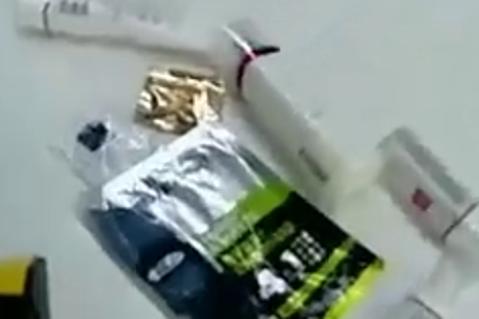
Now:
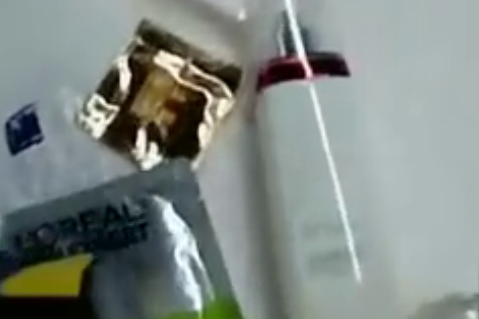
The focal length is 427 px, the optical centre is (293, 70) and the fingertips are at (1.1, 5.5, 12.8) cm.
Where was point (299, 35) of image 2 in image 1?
[246, 44]
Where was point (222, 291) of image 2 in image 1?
[267, 175]
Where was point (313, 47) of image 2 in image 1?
[256, 46]
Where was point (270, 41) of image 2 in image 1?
[232, 54]
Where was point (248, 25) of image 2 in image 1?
[214, 51]
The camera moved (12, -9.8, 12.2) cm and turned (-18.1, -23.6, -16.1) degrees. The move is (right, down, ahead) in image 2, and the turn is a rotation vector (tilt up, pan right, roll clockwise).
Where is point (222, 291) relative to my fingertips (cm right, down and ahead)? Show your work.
Same point in image 1: (267, 175)
Lens distortion: too large to triangulate
Depth ≈ 15.3 cm
Right of the camera ≈ -2.8 cm
Down from the camera ≈ 8.9 cm
Offset = (right, down, depth) − fingertips = (-2.8, 8.9, 15.3) − (1.1, 5.5, 12.8) = (-3.9, 3.4, 2.5) cm
Between the fingers? no
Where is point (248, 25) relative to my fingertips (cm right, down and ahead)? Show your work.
Same point in image 1: (214, 51)
Lens distortion: small
Corrected for the turn = (214, 51) rotated by (18.1, 23.6, 16.1) degrees = (422, -90)
Disparity in x = 422 − 248 = 174 px
Pixels from centre = 422 − 293 = 129 px
Depth = (focal length × move right − pixels from centre × move ahead) / disparity = (427 × 12 − 129 × 12.2) / 174 = (5124 − 1573.8) / 174 = 3550.2 / 174 = 20.4 cm
Right of the camera = (x − centre x) × depth / focal length = (248 − 293) × 20.4 / 427 = -2.1 cm
Down from the camera = (y − centre y) × depth / focal length = (25 − 70) × 20.4 / 427 = -2.1 cm
Offset = (right, down, depth) − fingertips = (-2.1, -2.1, 20.4) − (1.1, 5.5, 12.8) = (-3.2, -7.6, 7.6) cm
Between the fingers? no
